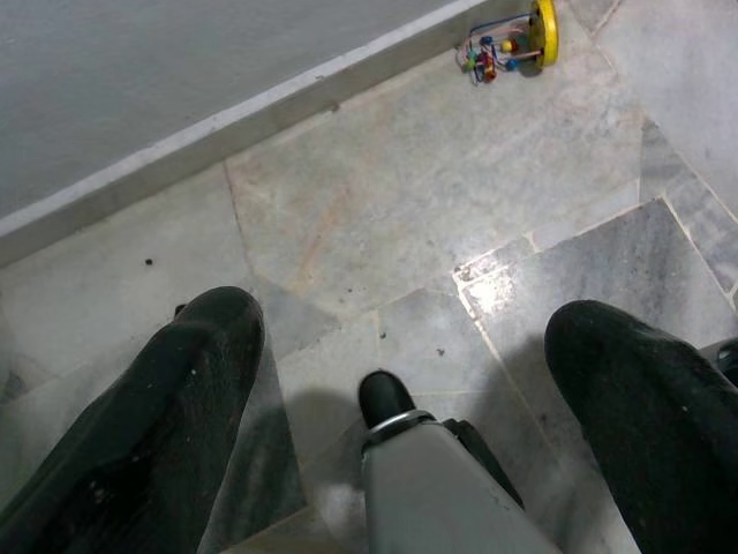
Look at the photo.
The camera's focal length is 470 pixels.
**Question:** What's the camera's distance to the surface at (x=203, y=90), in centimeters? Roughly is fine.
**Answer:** roughly 53 cm

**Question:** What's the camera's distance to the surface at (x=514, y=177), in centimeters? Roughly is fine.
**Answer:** roughly 68 cm

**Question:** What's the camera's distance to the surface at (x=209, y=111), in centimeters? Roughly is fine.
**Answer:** roughly 58 cm

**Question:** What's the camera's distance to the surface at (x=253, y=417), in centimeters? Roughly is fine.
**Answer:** roughly 65 cm

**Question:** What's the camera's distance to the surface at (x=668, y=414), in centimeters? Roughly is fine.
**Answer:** roughly 7 cm

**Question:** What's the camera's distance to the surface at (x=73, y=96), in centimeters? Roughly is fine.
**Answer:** roughly 45 cm

